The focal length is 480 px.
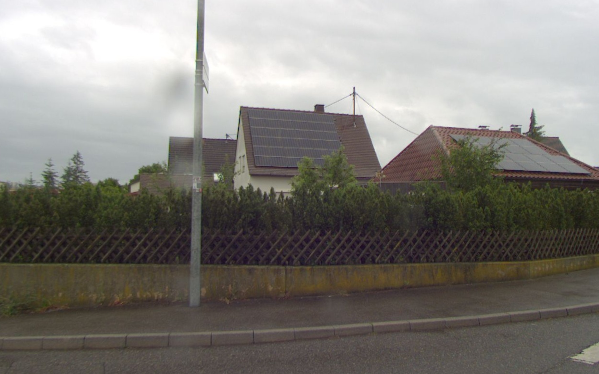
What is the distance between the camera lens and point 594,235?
38.8 feet

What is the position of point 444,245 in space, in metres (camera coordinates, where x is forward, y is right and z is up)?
(9.12, 2.77, -1.07)

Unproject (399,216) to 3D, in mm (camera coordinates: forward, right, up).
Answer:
(8808, 1839, -526)

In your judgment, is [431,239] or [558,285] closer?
[431,239]

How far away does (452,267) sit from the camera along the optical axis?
28.7 ft

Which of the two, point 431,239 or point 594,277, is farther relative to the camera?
point 594,277

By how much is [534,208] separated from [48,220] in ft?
30.3

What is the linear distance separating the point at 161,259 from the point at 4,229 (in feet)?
8.57

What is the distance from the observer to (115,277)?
7683mm

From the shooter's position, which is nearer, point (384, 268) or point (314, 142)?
point (384, 268)

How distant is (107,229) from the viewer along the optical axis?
8003 mm

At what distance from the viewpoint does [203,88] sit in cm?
745

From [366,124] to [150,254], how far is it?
29086mm

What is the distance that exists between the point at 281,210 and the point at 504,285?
4.21m

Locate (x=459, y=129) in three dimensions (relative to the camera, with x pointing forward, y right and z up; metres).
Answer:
(22.36, 7.43, 2.58)

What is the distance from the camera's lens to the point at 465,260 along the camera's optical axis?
8.93m

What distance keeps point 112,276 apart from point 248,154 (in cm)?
2342

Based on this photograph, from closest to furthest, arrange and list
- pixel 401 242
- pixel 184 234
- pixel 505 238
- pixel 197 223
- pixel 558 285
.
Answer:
pixel 197 223, pixel 184 234, pixel 401 242, pixel 505 238, pixel 558 285

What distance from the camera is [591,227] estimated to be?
438 inches

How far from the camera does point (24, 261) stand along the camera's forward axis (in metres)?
7.82

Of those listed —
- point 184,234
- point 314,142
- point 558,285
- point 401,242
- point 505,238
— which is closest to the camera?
point 184,234

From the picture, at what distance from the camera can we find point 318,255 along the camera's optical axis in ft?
26.8

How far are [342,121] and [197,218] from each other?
28822mm
